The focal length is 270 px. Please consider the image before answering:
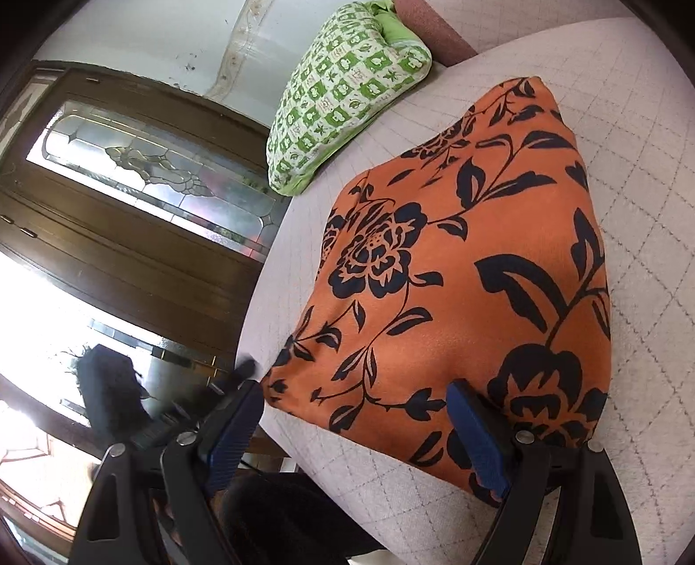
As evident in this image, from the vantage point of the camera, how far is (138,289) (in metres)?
0.746

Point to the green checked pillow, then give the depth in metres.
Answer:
(348, 93), 0.439 metres

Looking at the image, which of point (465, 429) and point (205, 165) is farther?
point (205, 165)

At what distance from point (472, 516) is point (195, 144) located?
1.249 metres

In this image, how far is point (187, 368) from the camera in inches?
33.61

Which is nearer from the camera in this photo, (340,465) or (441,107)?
(340,465)

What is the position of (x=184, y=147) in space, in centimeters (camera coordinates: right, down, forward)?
(-64.6, -55.2, 84.5)

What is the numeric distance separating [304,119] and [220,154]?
24.71 inches

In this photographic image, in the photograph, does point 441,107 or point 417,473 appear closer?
point 417,473

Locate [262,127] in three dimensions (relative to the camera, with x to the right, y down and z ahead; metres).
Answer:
(-0.377, -0.697, 1.031)

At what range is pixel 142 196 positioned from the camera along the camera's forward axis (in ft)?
2.504

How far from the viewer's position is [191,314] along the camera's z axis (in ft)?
2.823

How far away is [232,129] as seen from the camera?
95.8 cm

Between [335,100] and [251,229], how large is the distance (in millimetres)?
691

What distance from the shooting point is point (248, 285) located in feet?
3.219

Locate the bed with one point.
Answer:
(634, 243)

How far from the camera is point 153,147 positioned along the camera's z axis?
763mm

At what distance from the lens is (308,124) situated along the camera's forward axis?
514 mm

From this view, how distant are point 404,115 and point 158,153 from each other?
36.82 inches
